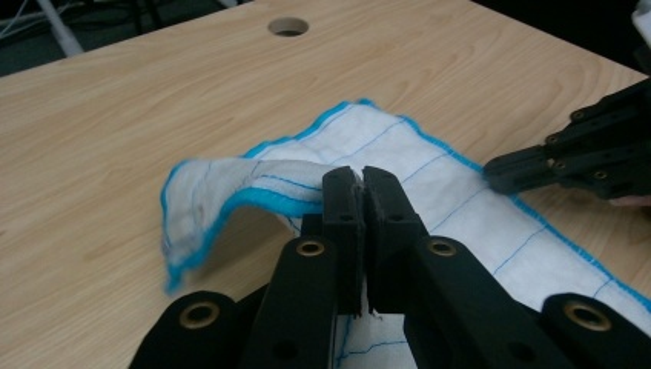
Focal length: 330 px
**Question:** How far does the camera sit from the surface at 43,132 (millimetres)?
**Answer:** About 276 millimetres

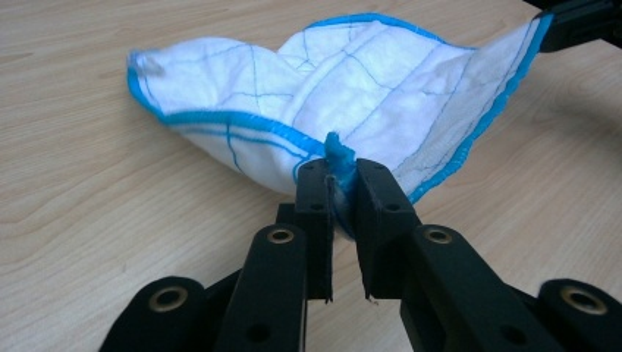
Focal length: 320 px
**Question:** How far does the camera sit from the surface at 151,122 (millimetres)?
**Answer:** About 225 millimetres

